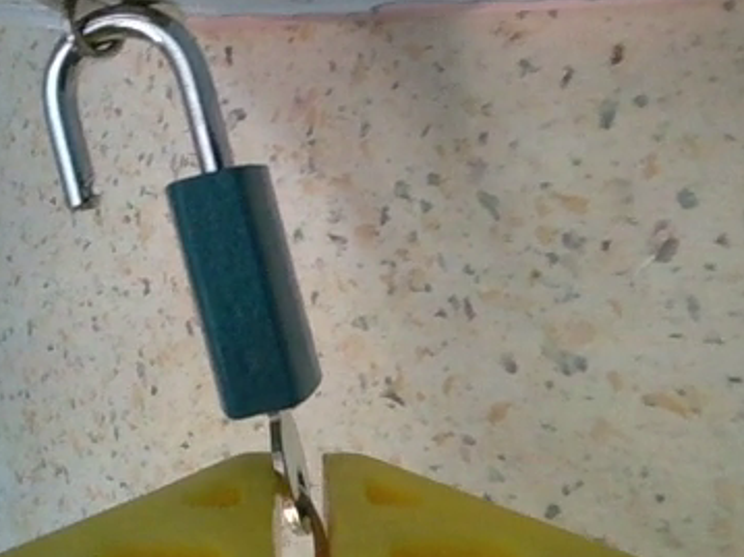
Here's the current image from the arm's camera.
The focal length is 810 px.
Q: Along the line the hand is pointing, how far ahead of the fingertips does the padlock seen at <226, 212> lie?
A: 0.7 cm
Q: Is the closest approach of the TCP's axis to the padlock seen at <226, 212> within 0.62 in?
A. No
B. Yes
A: A
